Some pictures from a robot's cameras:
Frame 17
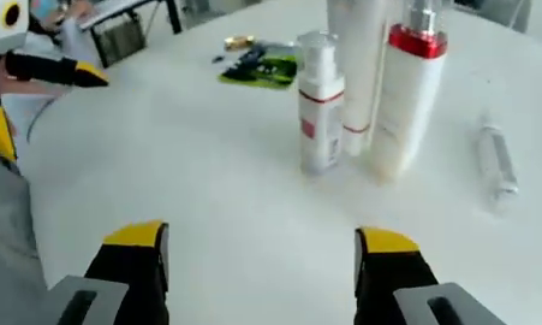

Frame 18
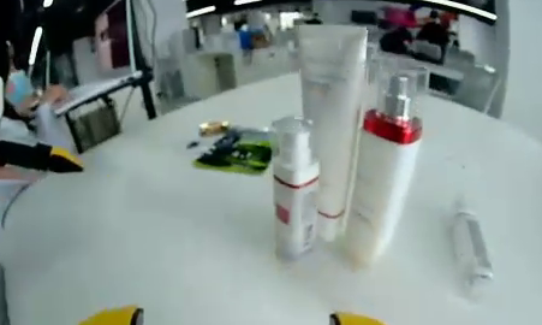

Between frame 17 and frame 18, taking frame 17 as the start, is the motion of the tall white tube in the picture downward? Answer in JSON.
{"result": "yes"}
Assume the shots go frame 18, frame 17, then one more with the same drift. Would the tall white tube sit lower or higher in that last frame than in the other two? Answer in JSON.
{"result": "higher"}
